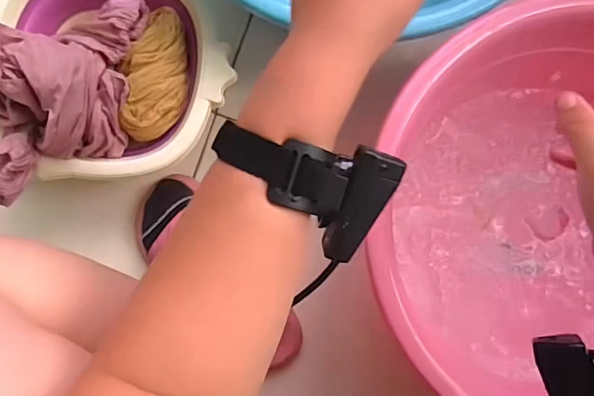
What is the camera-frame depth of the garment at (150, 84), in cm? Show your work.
Opposite edges: (157, 9), (152, 142)
True size across the line of sight ≈ 15.2 cm
Size in pixels = √((157 − 152)² + (142 − 9)²) = 133 px
Focal length ≈ 480 px
Depth = focal length × true size / size in pixels = 480 × 15.2 / 133 = 54.9 cm
